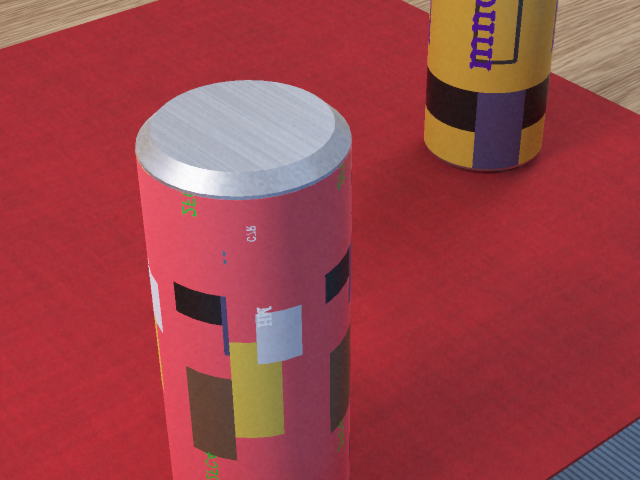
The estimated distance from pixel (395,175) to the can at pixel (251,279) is 0.244 metres.
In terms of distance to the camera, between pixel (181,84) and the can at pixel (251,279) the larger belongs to pixel (181,84).
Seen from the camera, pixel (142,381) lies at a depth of 0.412 metres.
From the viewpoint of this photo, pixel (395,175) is 0.520 metres away.
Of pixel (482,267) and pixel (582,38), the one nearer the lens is pixel (482,267).
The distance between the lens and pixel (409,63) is 0.608 metres.
